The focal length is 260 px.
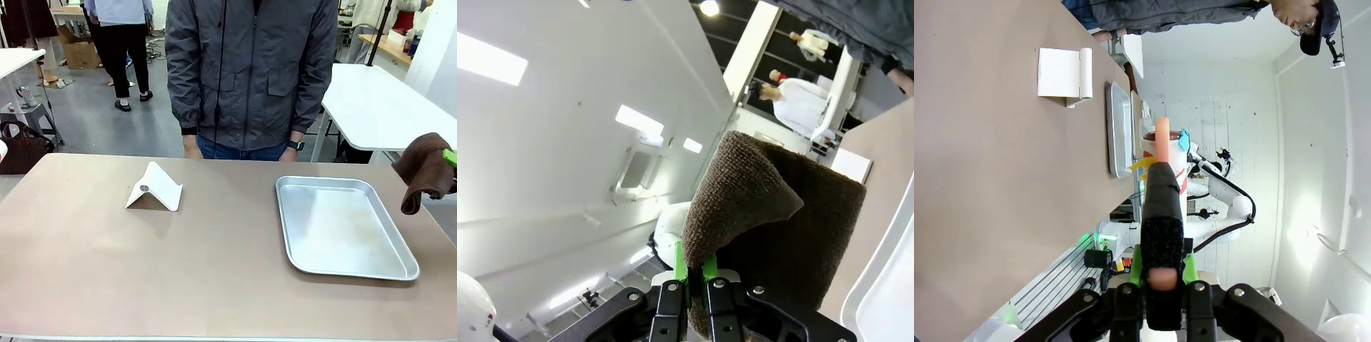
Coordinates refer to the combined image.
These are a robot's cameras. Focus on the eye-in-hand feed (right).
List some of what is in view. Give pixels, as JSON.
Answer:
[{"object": "salmon-coloured core", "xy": [1161, 142]}]

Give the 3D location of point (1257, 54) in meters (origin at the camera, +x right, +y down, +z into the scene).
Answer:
(1.594, -1.684, 3.106)

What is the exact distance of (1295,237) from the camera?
2.965 meters

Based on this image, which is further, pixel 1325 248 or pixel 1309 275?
pixel 1309 275

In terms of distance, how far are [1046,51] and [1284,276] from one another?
13.015 ft

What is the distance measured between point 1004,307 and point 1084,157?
0.442 metres

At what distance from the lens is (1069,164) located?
1.965ft

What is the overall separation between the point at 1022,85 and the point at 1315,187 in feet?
9.625

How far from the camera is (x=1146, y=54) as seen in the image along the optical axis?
11.680ft

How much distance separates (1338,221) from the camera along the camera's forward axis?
1.938 m

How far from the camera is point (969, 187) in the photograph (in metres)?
0.290

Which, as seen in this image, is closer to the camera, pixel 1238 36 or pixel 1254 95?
pixel 1238 36

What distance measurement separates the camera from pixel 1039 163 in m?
0.470

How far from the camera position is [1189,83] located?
11.874 ft

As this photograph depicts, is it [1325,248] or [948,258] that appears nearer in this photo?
[948,258]

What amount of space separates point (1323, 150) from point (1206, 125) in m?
1.771

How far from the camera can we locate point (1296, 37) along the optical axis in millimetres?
2373

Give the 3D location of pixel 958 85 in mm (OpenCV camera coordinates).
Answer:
(-237, -115, 260)
